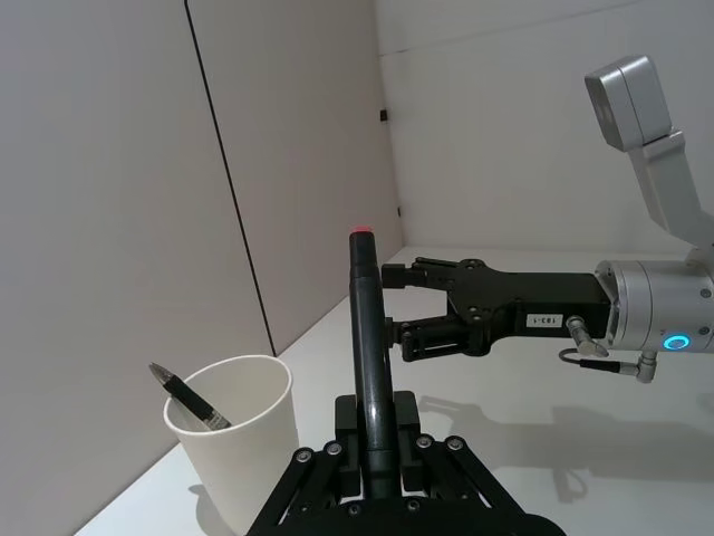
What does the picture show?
A black gripper holds a dark marker-like pen with a red end upright, with another robot arm's gripper beside it and a white cup with a pen in it on the left.
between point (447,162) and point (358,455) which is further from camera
Point (447,162).
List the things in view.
Marker-like pen, white cup, pen, two grippers, robot arm, white table, pale walls
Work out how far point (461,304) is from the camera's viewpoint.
About 27.4 centimeters.
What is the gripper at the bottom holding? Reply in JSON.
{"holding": "black marker-like pen with a red end"}
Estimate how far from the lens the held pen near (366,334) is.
About 17.7 centimeters.
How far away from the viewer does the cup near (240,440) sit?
About 27.4 centimeters.
